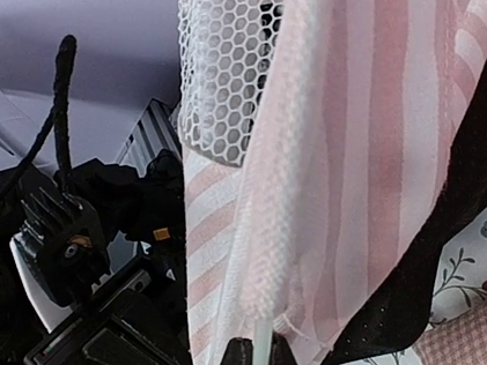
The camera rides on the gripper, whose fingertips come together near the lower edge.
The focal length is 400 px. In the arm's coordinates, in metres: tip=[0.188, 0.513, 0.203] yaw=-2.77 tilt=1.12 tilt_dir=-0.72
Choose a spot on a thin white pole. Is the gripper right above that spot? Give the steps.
Thin white pole: at (260, 344)
Going straight down, the gripper lands at: (446, 329)
Gap right in the image ≈ 0.013 m, after correcting for the viewing angle (in raw pixels, the point is left of the landing spot)
Gap up in the image ≈ 0.003 m
Image right, in the arm's axes = (cos(yaw), sin(yaw)) = (cos(-2.77), sin(-2.77)) = (-0.932, -0.363)
Image up, in the arm's axes = (-sin(yaw), cos(yaw)) = (0.363, -0.932)
Move = gap right · image right + gap up · image up = 0.013 · (-0.932, -0.363) + 0.003 · (0.363, -0.932) = (-0.011, -0.008) m
Goal = tip + move = (0.188, 0.513) + (-0.011, -0.008) = (0.177, 0.505) m
Distance to move = √((-0.011)² + (-0.008)²) = 0.014 m
Lined up (within 0.02 m)? 0.014 < 0.02, so yes
